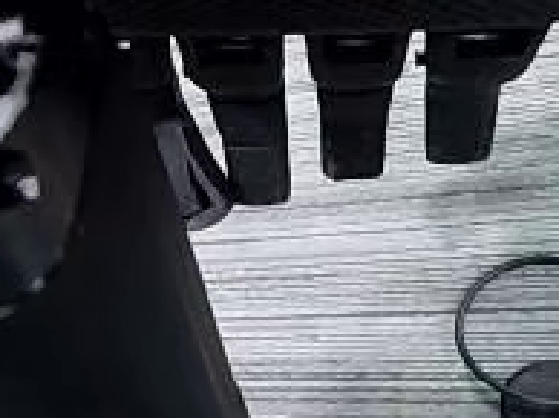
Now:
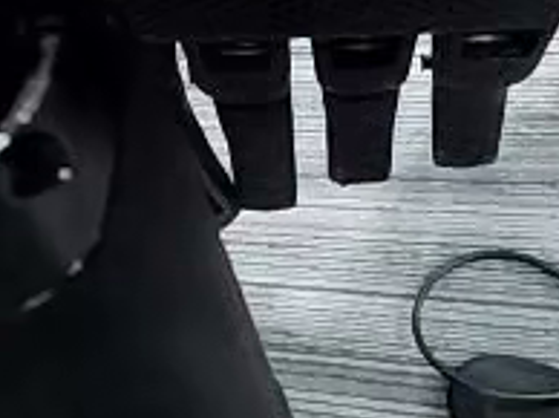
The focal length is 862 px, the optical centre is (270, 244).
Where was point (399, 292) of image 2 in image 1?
[440, 309]
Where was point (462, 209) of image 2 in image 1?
[494, 218]
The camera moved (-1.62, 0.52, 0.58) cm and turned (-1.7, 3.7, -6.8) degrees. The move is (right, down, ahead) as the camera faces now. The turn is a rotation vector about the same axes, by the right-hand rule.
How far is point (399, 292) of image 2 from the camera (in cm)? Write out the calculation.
Match in image 1: (440, 309)
Lens distortion: small
With the camera's turn undone = (440, 309) rotated by (1.7, -3.7, 6.8) degrees = (375, 299)
Shift in x = 375 - 399 = -24 px
Pixels from centre = 375 - 270 = 105 px
Depth = (focal length * move right - pixels from centre * move ahead) / shift = (862 * (-1.62) - 105 * 0.58) / (-24) = (-1396.44 - 60.9) / (-24) = -1457.34 / (-24) = 60.7 cm
